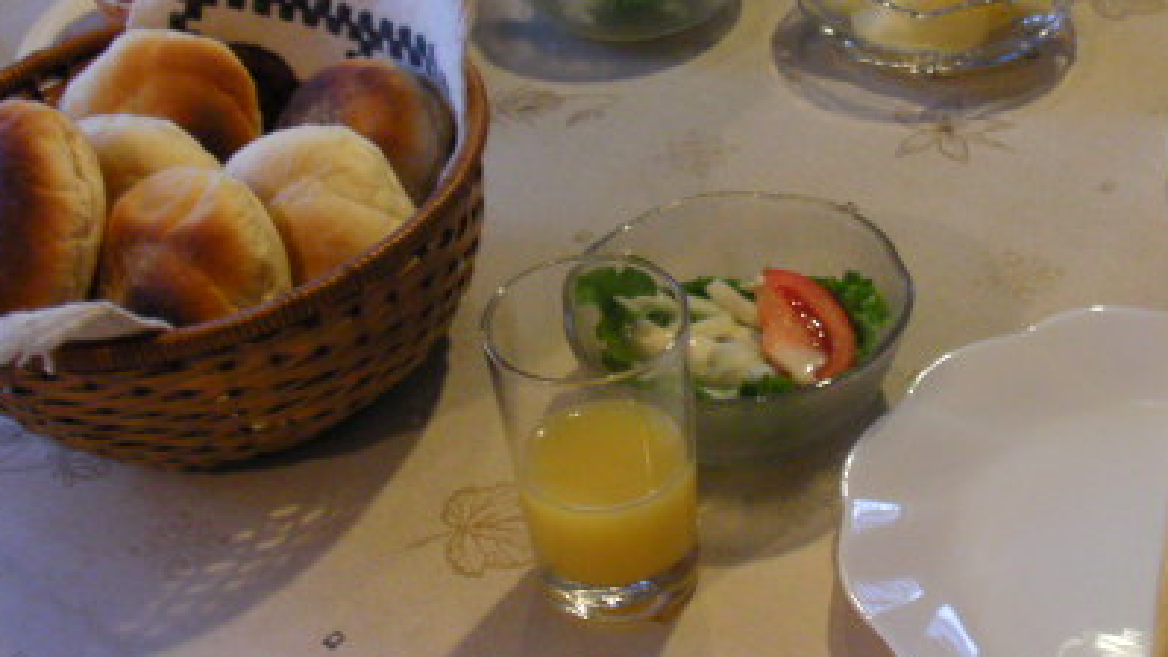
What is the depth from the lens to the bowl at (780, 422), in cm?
80.8
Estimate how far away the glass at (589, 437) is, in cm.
70.8
